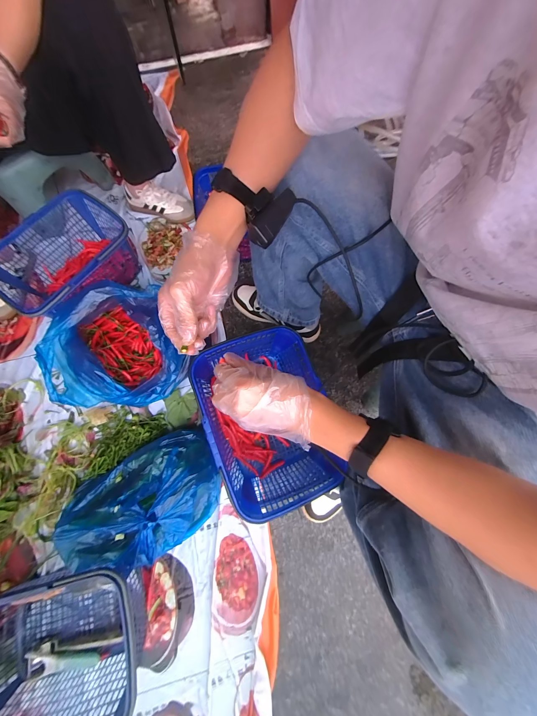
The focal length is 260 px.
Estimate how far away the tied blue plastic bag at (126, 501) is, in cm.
57.0
